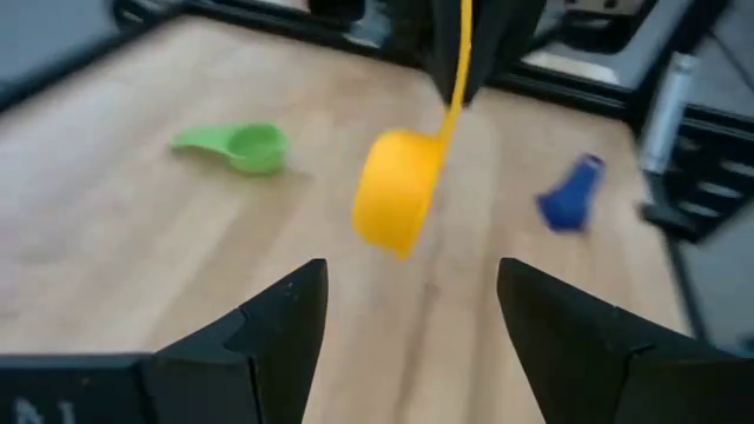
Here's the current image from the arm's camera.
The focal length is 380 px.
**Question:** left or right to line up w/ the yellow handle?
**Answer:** Right.

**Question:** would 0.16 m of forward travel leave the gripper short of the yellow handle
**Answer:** Nope.

